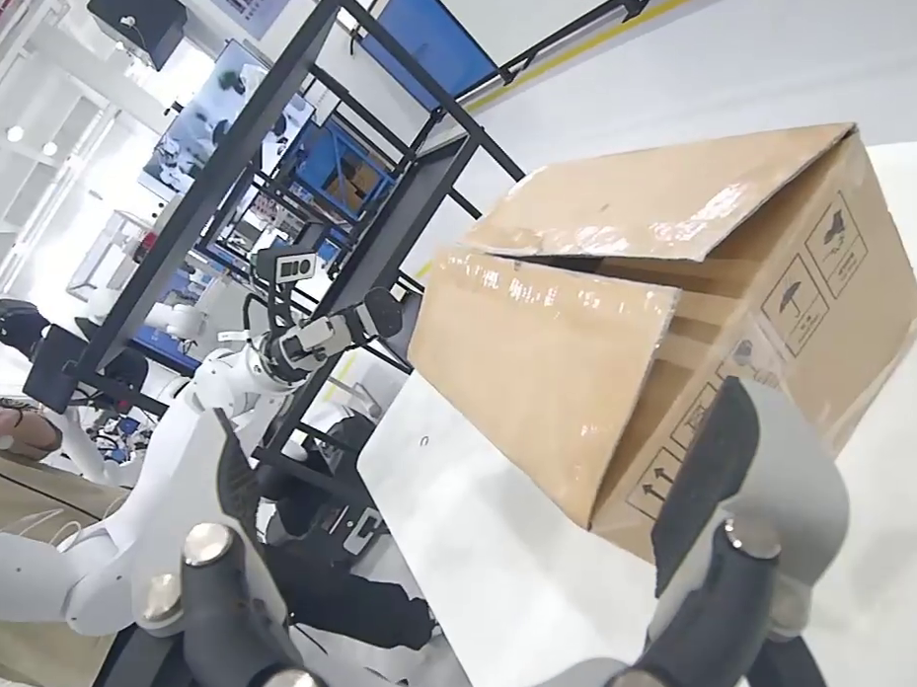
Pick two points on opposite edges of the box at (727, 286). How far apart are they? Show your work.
Actual size ≈ 27.2 cm
Opposite edges: (480, 430), (883, 196)
Size in the image = √((883 - 480)² + (430 - 196)²) = 466 px
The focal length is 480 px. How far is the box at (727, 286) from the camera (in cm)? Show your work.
Distance from the camera = focal length · actual size / size in the image = 480 · 27.2 / 466 = 28.0 cm
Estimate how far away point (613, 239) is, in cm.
29.1
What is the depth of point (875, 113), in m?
1.094
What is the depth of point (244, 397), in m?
0.577
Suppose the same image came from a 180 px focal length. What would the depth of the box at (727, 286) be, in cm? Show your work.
Distance from the camera = focal length · actual size / size in the image = 180 · 27.2 / 466 = 10.5 cm
